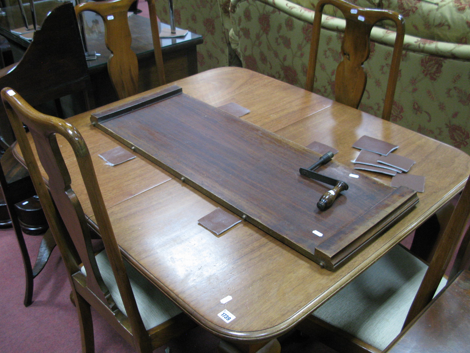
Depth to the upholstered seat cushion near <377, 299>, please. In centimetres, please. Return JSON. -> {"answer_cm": 196.6}
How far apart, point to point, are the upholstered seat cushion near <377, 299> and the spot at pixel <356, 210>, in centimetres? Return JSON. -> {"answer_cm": 31.9}
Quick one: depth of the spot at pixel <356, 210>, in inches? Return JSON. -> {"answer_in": 72.4}
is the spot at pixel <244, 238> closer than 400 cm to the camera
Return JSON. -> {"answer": true}
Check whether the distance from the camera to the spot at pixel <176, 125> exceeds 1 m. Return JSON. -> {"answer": true}
